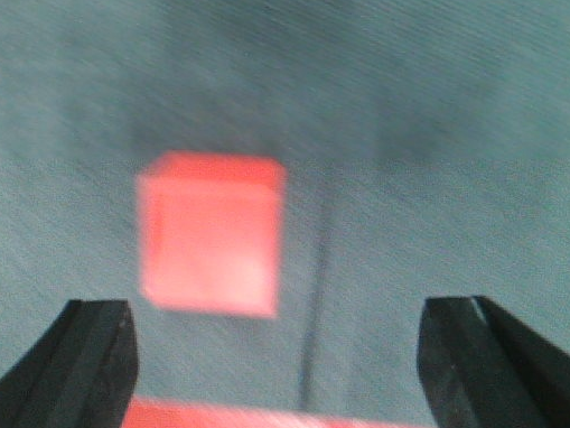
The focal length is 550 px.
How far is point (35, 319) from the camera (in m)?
0.186
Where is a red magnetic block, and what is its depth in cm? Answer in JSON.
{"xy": [209, 208], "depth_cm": 14.2}
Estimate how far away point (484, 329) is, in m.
0.100
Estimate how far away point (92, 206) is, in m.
0.174
